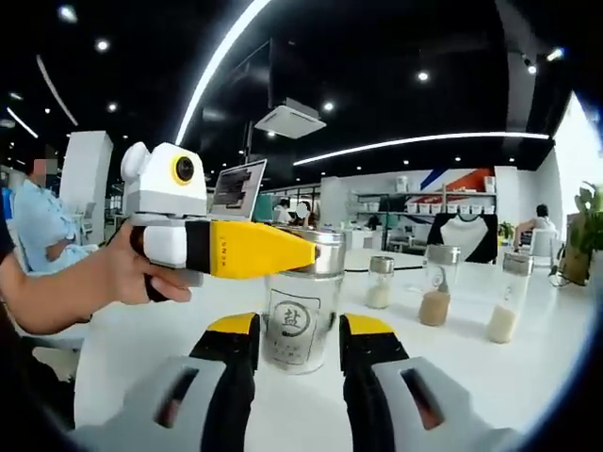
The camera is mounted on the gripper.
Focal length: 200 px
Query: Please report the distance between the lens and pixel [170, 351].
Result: approx. 0.137m
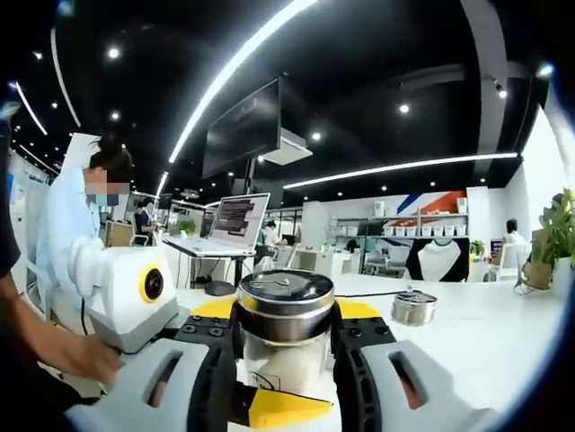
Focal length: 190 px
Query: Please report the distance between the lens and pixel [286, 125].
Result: approx. 3.229m
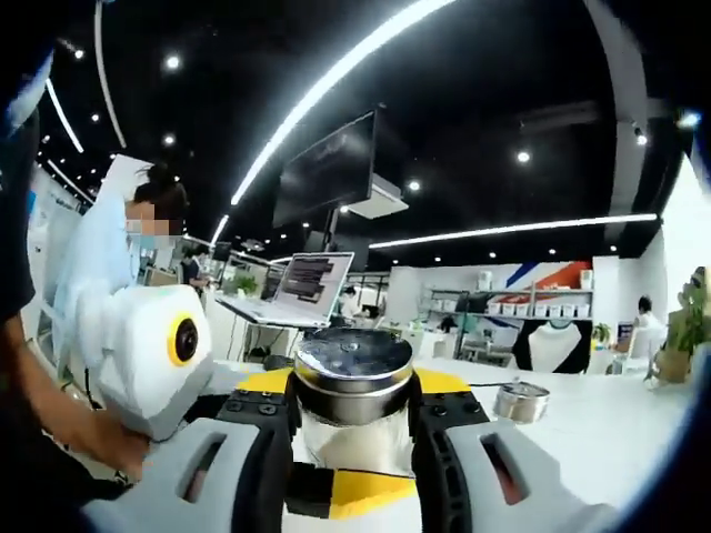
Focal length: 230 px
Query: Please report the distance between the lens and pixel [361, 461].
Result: approx. 0.080m
